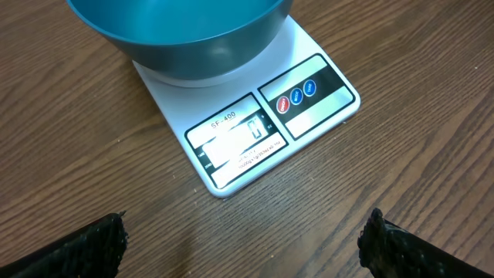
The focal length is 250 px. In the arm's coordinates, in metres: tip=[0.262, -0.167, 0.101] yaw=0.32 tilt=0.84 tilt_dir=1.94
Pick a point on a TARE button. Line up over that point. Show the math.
TARE button: at (296, 95)
Going straight down, the gripper lands at: (253, 235)
Offset right in the picture ~ 0.037 m
Offset up in the picture ~ 0.112 m
Picture right, in the arm's axes = (cos(yaw), sin(yaw)) = (cos(0.32), sin(0.32)) = (0.949, 0.315)
Picture up, in the arm's axes = (-sin(yaw), cos(yaw)) = (-0.315, 0.949)
Move = offset right * picture right + offset up * picture up = 0.037 * (0.949, 0.315) + 0.112 * (-0.315, 0.949) = (0.000, 0.118) m
New position = tip + move = (0.262, -0.167) + (0.000, 0.118) = (0.262, -0.049) m
Length of the move = sqrt(0.000**2 + 0.118**2) = 0.118 m
Lined up already (within 0.02 m)? 0.118 >= 0.02, so no
